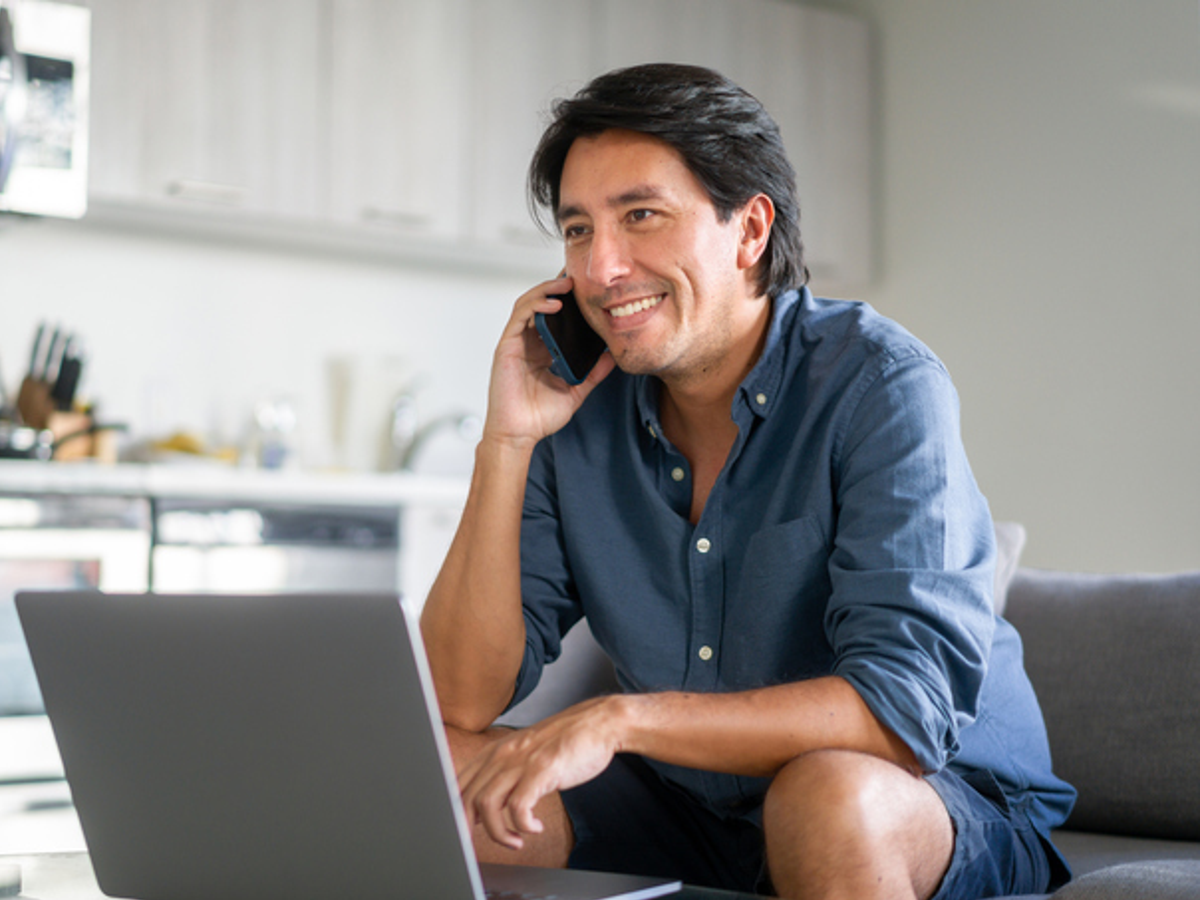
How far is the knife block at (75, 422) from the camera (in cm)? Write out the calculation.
Edges: (16, 399), (115, 461)
Physical size ≈ 27.1 cm
Size in pixels = √((115 - 16)² + (461 - 399)²) = 117 px
Focal length ≈ 1370 px
Depth = focal length · physical size / size in pixels = 1370 · 27.1 / 117 = 317.3 cm
